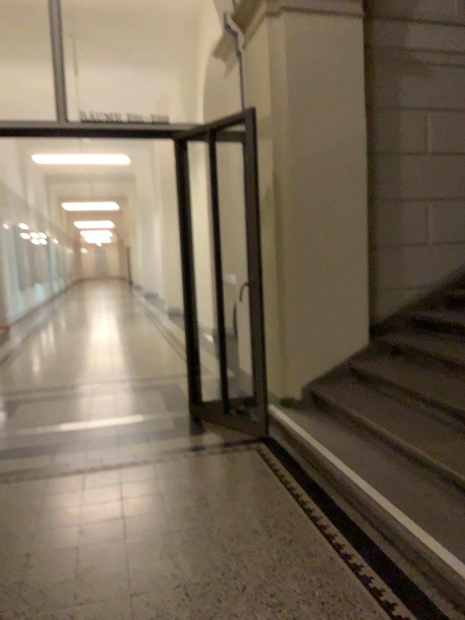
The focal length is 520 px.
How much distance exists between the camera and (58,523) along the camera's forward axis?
7.97ft

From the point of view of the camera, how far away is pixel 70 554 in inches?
85.2

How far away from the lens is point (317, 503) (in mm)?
2502

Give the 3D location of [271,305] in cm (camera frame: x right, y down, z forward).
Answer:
(28, -2, 384)

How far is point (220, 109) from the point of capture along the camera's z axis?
15.3 ft

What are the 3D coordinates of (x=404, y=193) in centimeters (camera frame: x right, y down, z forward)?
(133, -89, 407)

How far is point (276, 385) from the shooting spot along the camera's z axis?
3.96m

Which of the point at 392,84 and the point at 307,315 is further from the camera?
the point at 392,84

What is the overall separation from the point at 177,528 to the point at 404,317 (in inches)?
98.8

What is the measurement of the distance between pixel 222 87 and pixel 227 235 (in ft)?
4.14

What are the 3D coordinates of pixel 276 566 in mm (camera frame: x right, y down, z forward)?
(165, 999, 2021)

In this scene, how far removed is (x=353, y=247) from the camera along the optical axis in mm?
3652

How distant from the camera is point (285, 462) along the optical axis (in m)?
3.02

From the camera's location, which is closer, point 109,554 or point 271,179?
point 109,554

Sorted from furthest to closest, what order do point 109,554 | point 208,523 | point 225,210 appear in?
point 225,210, point 208,523, point 109,554

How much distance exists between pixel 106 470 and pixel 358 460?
142 centimetres

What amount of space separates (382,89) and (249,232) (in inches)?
59.8

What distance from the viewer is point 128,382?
495 centimetres

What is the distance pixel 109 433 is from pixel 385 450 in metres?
1.89

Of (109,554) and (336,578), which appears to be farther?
(109,554)

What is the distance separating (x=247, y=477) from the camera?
284cm

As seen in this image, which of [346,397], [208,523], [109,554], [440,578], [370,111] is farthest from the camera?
[370,111]

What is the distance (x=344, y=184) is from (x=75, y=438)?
2.53 m
